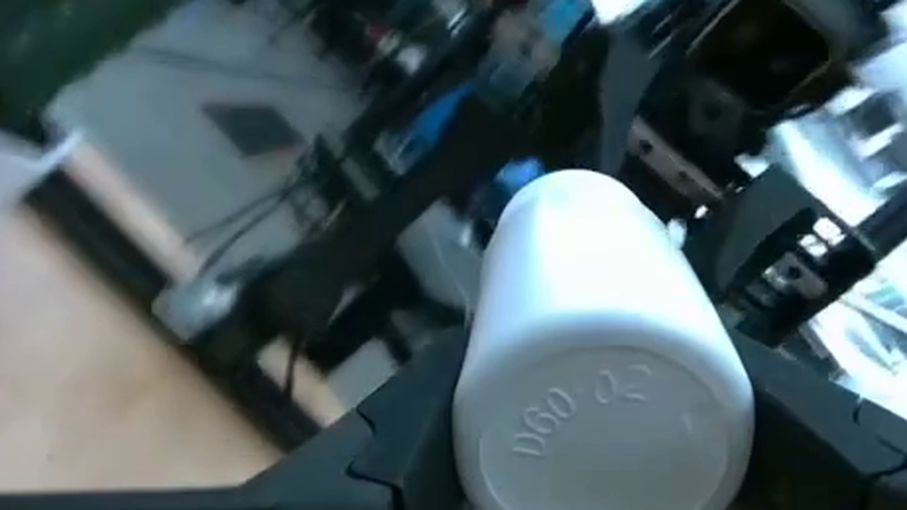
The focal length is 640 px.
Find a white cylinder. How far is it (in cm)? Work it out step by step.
Position in the image: (603, 404)
Edges: (470, 342), (751, 402)
Span in the image = √((751 - 470)² + (402 - 342)²) = 287 px
True span ≈ 3.6 cm
Distance = focal length × true span / span in the image = 640 × 3.6 / 287 = 8.0 cm
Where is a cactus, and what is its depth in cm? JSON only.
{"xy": [61, 20], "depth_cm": 39.7}
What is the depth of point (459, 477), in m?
0.085
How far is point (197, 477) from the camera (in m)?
0.549
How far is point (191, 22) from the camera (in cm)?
468.1
